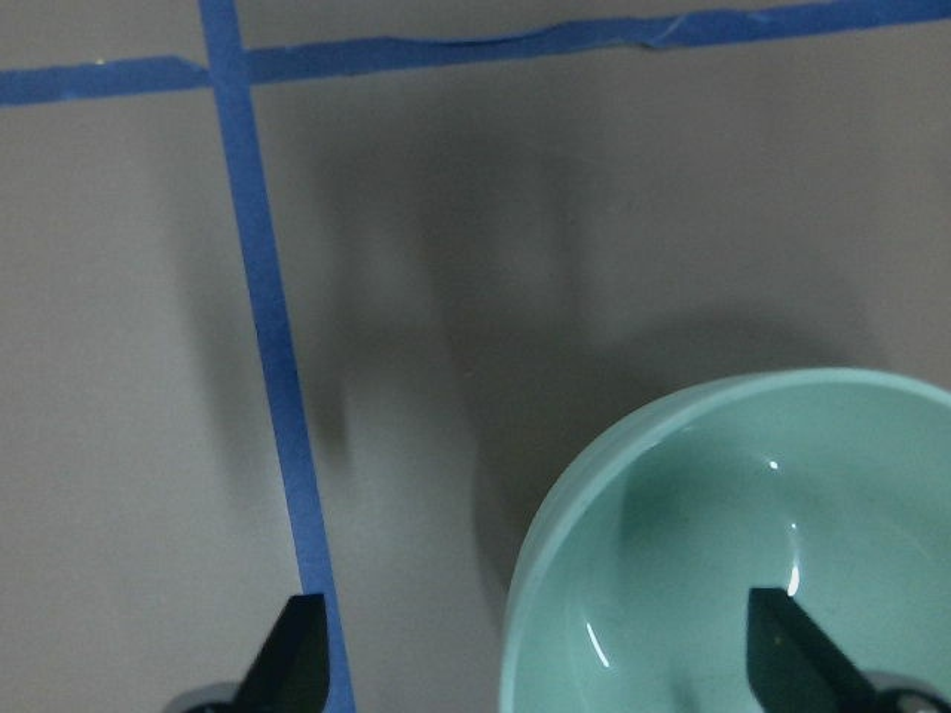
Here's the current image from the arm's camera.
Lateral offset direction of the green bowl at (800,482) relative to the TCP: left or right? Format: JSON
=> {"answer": "right"}
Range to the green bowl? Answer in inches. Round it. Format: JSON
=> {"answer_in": 8}
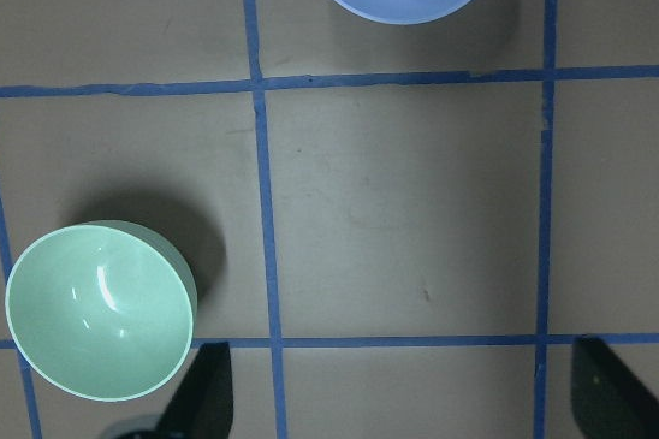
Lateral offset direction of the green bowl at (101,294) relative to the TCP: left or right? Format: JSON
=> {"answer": "left"}
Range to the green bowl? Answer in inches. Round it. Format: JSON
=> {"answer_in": 20}
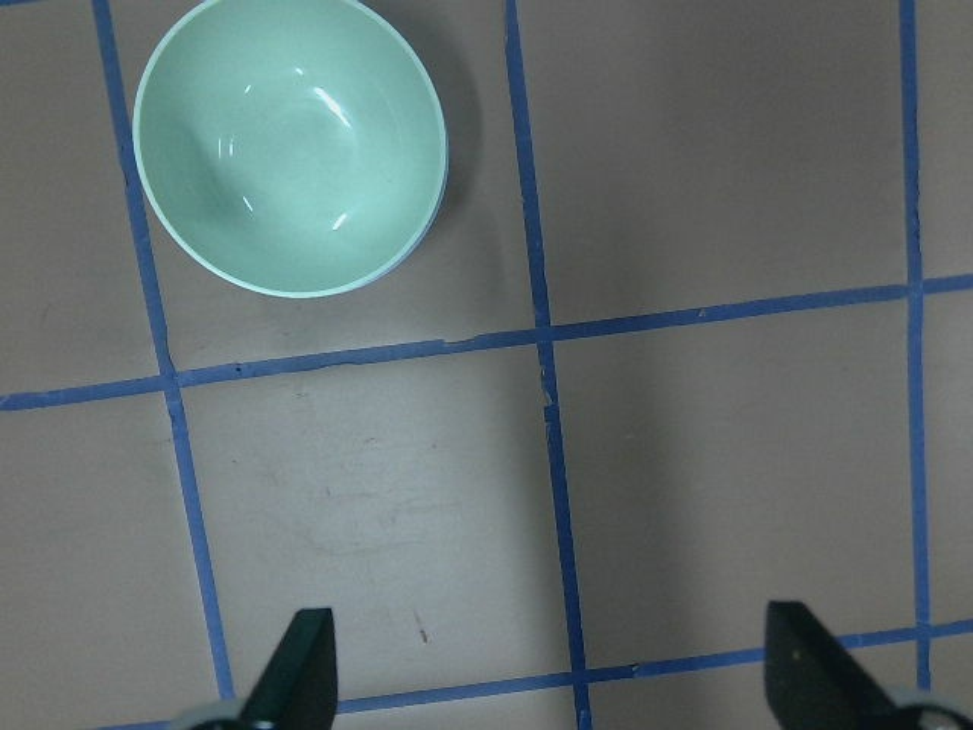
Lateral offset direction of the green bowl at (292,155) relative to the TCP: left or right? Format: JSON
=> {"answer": "left"}
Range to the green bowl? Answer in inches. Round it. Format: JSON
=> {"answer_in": 17}
